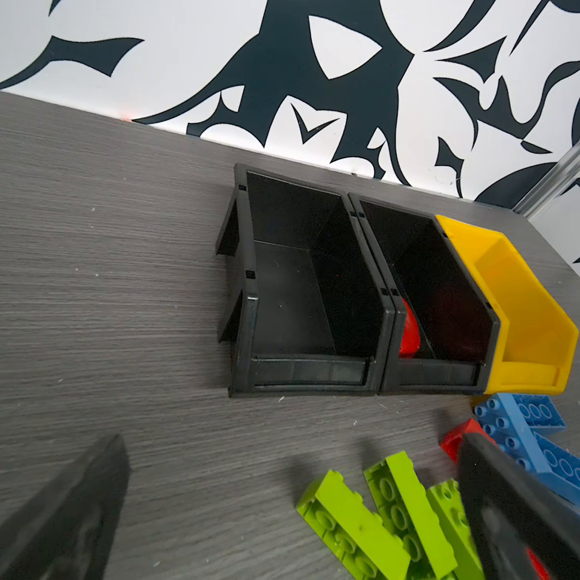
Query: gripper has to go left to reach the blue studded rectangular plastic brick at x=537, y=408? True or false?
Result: false
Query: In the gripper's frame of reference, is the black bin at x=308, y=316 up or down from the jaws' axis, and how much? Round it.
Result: You'd move 11 cm down.
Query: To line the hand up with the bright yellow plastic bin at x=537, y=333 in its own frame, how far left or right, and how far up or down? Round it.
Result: Shift 29 cm right and 16 cm down.
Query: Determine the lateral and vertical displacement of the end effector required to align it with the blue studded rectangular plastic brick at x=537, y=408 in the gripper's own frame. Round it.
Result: It's 25 cm right and 19 cm down.
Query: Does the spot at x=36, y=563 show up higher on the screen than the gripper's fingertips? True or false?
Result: False.
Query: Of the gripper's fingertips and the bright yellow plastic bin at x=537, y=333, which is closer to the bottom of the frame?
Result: The gripper's fingertips are nearer the bottom of the frame than the bright yellow plastic bin at x=537, y=333.
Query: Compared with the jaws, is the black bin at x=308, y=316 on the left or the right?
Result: Easy: right.
